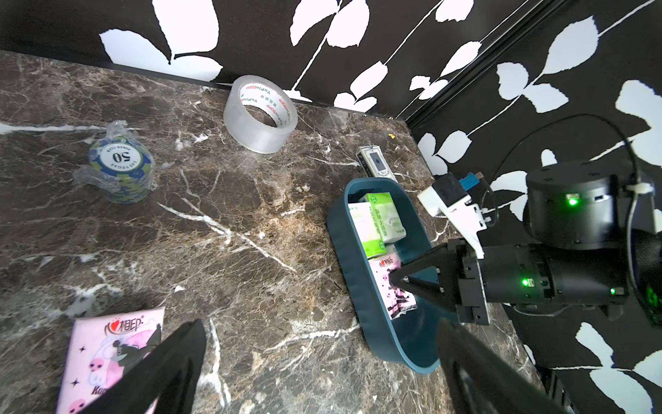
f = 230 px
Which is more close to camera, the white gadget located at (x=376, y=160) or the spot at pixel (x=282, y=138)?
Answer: The spot at pixel (x=282, y=138).
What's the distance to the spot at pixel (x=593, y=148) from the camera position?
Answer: Approx. 49.8 cm.
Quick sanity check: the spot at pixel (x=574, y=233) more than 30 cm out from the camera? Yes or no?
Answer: No.
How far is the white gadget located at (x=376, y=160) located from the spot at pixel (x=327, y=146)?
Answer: Approx. 11.3 cm.
